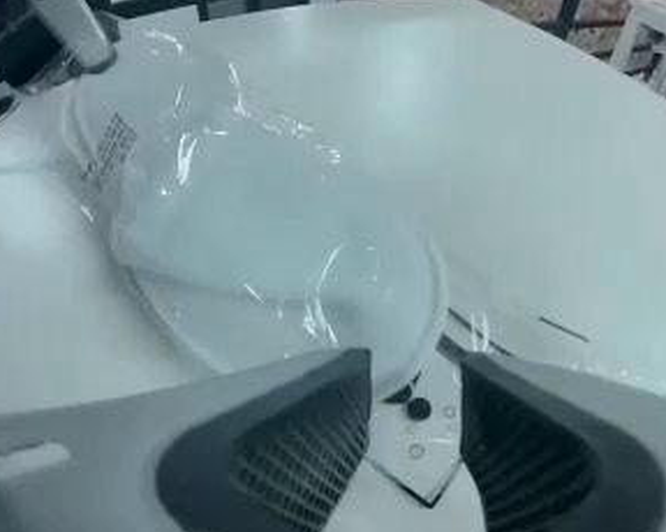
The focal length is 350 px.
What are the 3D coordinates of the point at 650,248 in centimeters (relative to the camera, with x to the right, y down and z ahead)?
(20.0, 0.0, 16.6)

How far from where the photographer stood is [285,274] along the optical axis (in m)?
0.19

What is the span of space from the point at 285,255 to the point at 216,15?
422.1 centimetres

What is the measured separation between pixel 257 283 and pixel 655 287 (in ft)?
0.75

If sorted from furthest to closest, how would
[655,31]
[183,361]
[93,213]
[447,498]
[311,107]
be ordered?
[655,31] → [311,107] → [93,213] → [183,361] → [447,498]

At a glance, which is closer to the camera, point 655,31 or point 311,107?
point 311,107

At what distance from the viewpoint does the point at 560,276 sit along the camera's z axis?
16.7 centimetres

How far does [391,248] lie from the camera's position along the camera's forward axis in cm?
19.1

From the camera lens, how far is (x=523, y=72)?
0.30 meters

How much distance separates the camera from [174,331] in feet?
0.60

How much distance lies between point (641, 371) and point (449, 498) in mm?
109

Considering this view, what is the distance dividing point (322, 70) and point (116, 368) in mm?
291

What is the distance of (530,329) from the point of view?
0.15m

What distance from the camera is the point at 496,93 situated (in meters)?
0.27

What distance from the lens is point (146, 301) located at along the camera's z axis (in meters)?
0.19

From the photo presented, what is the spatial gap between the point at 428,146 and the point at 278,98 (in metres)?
0.14

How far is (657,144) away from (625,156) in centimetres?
5.9

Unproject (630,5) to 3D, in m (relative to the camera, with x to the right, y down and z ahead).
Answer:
(2.030, -1.754, 1.384)

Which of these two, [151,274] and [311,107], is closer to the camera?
[151,274]

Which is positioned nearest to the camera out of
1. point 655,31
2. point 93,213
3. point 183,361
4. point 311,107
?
point 183,361

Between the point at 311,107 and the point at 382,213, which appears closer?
the point at 382,213

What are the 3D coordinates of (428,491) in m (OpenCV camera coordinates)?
(0.034, 0.094, 0.132)

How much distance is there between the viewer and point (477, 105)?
26.2cm
